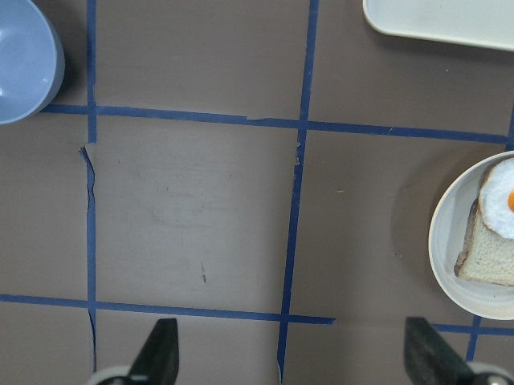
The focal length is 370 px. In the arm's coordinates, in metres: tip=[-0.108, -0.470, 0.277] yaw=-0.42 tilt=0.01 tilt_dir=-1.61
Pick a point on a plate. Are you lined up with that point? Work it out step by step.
Plate: pixel (487, 300)
Spot straight below the gripper: (270, 212)
Gap right in the picture ≈ 0.262 m
Gap up in the picture ≈ -0.112 m
Picture right, in the arm's axes = (cos(yaw), sin(yaw)) = (cos(-0.42), sin(-0.42)) = (0.913, -0.408)
Picture up, in the arm's axes = (-sin(yaw), cos(yaw)) = (0.408, 0.913)
Move = gap right · picture right + gap up · picture up = 0.262 · (0.913, -0.408) + (-0.112) · (0.408, 0.913) = (0.194, -0.209) m
Goal = tip + move = (-0.108, -0.470) + (0.194, -0.209) = (0.086, -0.679) m
Length of the move = √(0.194² + (-0.209)²) = 0.285 m
Lined up (within 0.02 m)? 0.285 ≥ 0.02, so no
